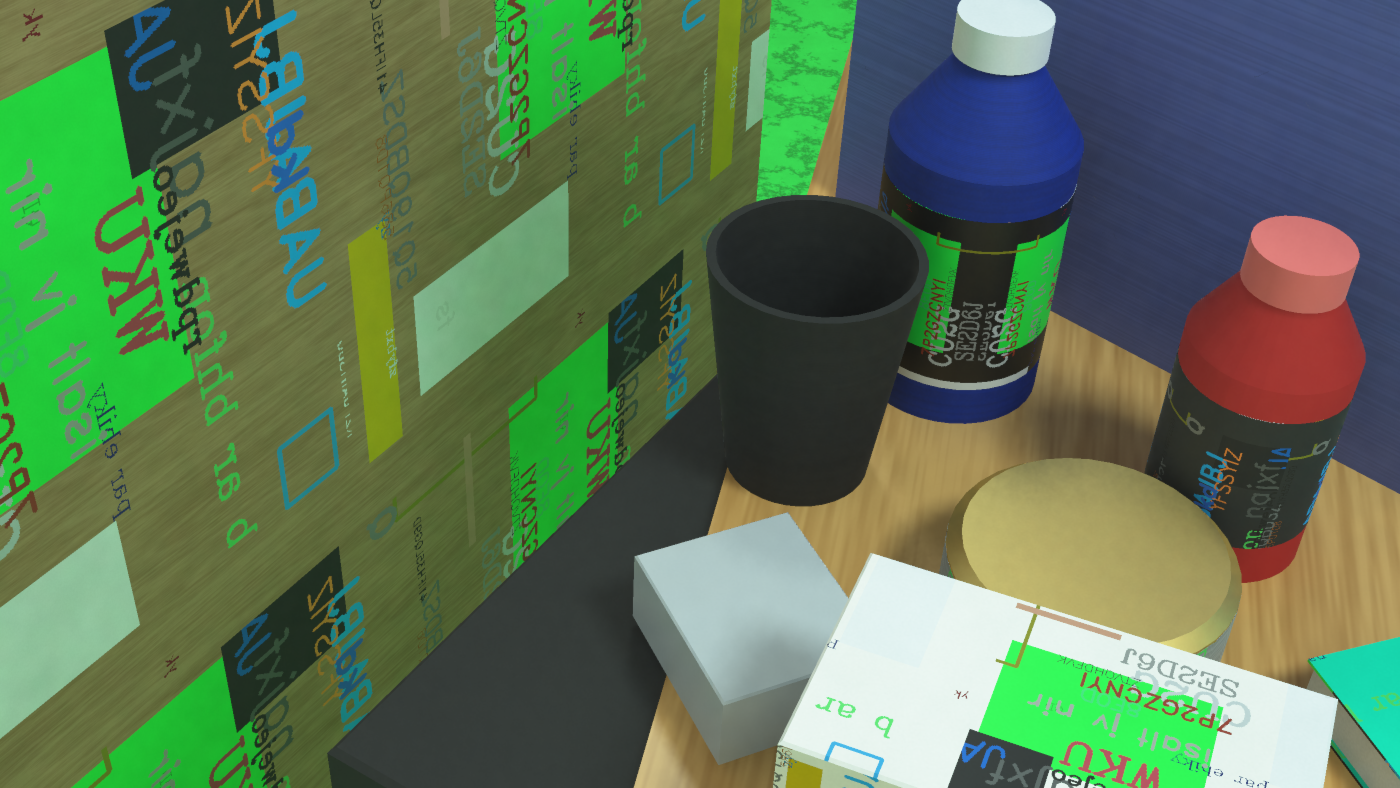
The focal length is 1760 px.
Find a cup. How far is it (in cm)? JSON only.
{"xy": [809, 366], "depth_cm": 52.0}
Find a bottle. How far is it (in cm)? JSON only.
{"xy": [1264, 390], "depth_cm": 50.1}
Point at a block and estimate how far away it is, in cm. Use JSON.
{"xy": [738, 627], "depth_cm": 48.9}
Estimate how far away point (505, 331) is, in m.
1.135
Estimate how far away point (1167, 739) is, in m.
0.400
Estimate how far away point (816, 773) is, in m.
0.396
